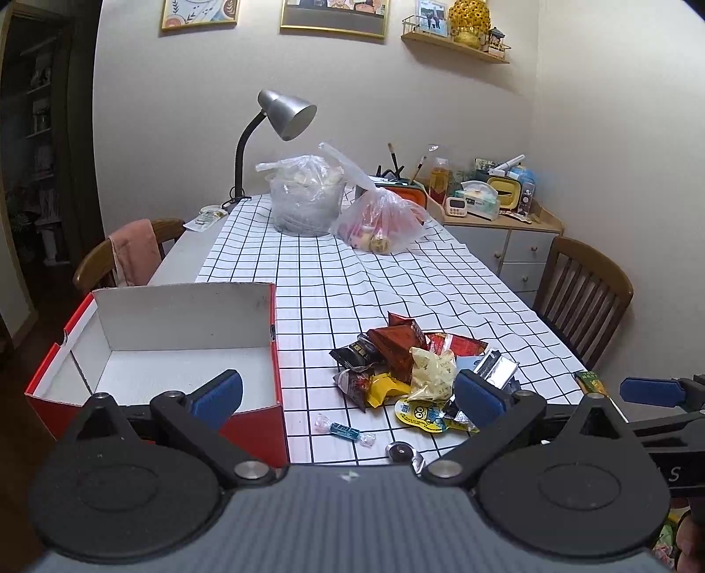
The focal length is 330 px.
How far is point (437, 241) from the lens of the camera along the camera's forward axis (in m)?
0.918

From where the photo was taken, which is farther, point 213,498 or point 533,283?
point 533,283

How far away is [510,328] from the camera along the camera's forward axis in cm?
55.9

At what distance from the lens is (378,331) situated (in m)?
0.427

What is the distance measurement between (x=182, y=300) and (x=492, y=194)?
1.056m

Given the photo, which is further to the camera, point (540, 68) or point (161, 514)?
point (540, 68)

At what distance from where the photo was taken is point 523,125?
3.964 ft

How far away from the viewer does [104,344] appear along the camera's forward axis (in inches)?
15.35

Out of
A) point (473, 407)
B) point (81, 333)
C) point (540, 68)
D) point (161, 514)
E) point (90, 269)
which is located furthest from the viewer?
point (540, 68)

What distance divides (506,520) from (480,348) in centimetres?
44.9

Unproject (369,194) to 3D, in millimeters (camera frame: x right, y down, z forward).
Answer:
(49, -238, 767)

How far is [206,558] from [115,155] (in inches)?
54.49

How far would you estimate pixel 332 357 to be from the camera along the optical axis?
0.431m

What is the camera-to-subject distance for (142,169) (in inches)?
39.58

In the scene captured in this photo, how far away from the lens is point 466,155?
123.8 centimetres

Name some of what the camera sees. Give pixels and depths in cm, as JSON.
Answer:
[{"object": "red box", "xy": [176, 348], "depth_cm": 43.8}]

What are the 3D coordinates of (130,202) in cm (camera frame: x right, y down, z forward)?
(-85.8, -35.6, 105.3)

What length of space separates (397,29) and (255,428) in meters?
1.333
